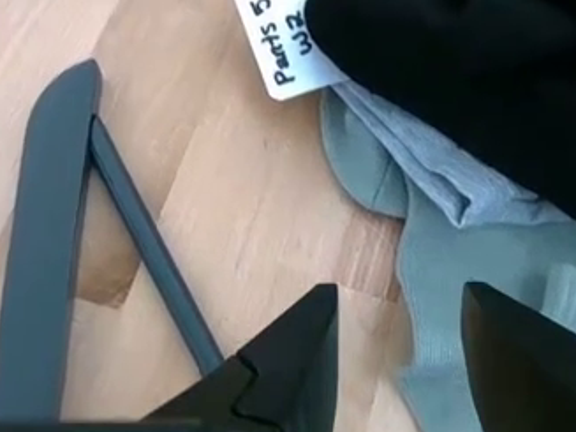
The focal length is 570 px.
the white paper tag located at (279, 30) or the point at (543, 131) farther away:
the white paper tag located at (279, 30)
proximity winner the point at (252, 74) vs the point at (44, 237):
the point at (44, 237)
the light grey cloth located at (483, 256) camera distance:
21.8 cm
